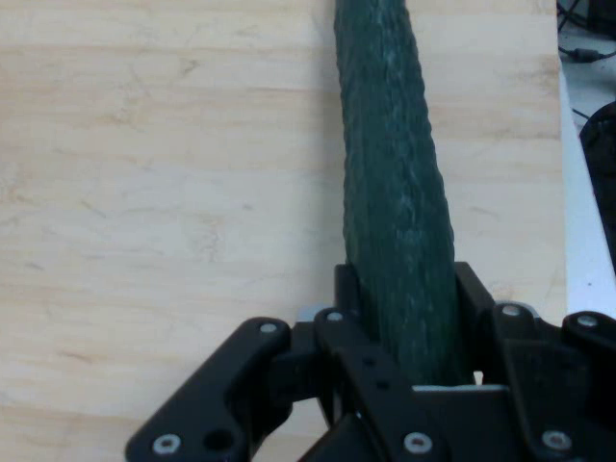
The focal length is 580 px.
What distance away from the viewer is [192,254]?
0.286 m

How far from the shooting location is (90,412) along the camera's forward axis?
0.854 feet

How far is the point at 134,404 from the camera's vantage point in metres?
0.259

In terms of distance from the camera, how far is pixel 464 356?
0.542 feet

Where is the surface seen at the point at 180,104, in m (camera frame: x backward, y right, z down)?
(-0.321, -0.070, -0.069)

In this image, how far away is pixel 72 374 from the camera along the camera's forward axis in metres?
0.269

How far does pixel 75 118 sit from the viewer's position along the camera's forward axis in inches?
12.81

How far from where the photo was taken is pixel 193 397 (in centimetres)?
11.7

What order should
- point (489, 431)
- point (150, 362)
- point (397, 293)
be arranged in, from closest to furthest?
point (489, 431) → point (397, 293) → point (150, 362)

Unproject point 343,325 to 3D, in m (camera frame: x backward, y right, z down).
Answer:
(-0.147, 0.009, 0.024)

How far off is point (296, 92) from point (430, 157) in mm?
138

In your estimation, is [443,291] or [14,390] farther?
[14,390]

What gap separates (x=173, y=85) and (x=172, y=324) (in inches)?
5.39

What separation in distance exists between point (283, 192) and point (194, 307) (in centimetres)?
7.2

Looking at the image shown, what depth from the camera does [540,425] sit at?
98mm

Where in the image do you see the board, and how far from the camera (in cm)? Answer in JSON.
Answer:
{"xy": [165, 192], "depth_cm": 30.1}

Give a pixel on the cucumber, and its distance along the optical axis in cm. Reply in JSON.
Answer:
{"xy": [395, 221], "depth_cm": 18.0}

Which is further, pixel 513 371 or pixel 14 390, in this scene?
pixel 14 390

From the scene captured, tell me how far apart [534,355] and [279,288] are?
165 millimetres
